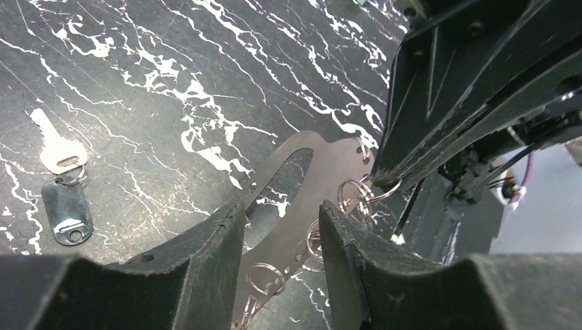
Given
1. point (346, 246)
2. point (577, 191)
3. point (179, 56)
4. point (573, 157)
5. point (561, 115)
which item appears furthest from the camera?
point (573, 157)

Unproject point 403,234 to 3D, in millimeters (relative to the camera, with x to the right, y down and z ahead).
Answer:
(128, 72, 320)

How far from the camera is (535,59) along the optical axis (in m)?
0.11

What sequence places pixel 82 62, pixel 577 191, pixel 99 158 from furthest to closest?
1. pixel 577 191
2. pixel 82 62
3. pixel 99 158

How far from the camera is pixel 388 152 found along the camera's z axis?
143 millimetres

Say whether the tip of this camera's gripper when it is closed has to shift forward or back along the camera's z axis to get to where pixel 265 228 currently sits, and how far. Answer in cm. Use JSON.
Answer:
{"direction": "forward", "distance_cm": 10.3}

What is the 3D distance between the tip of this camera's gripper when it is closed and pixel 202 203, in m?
0.11

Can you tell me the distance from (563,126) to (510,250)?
0.545ft

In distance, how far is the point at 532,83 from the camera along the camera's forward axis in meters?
0.11

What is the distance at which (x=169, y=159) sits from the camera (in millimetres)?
240

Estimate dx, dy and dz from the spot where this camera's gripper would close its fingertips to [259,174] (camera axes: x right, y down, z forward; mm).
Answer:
(-21, -11, 117)

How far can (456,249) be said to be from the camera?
340 millimetres

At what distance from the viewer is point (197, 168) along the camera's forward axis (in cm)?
24.7

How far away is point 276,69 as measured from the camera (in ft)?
1.08

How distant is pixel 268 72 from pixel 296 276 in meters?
0.21

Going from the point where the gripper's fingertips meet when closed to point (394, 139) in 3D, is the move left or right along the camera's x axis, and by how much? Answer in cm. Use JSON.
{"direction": "right", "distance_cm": 5.6}

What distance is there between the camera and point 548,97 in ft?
0.38

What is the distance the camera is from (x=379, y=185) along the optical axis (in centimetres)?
14.1

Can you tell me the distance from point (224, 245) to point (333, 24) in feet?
1.29

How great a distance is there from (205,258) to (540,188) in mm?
601

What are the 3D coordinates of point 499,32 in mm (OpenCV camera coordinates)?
(91, -57, 125)

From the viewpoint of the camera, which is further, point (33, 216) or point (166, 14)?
point (166, 14)

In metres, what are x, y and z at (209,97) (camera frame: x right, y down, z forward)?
(-0.071, -0.066, 0.279)

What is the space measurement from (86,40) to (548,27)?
0.30 metres

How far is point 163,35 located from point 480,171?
427mm

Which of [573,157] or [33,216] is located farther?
[573,157]
